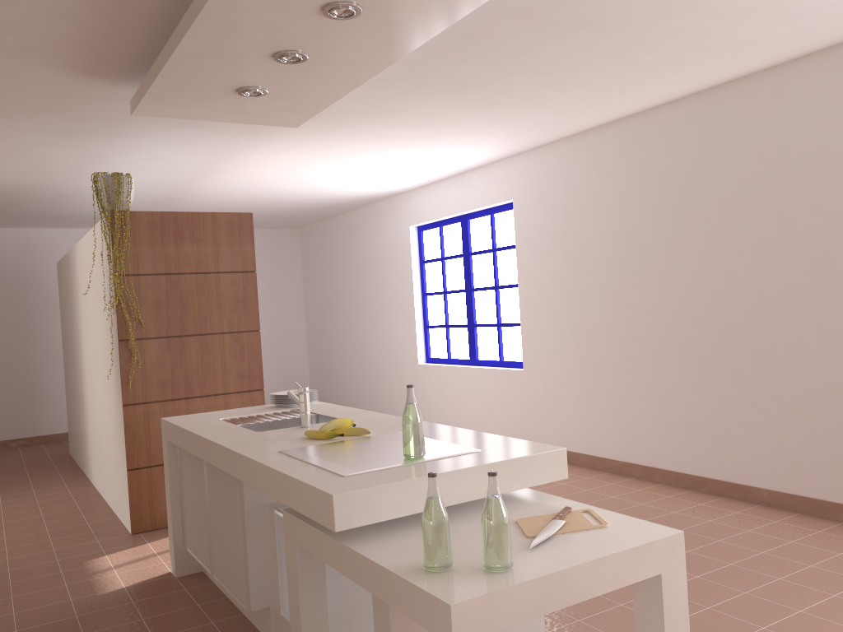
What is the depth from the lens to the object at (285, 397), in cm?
395.7
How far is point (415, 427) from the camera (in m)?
2.294
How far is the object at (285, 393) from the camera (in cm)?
395.6
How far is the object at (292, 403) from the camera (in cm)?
395.7
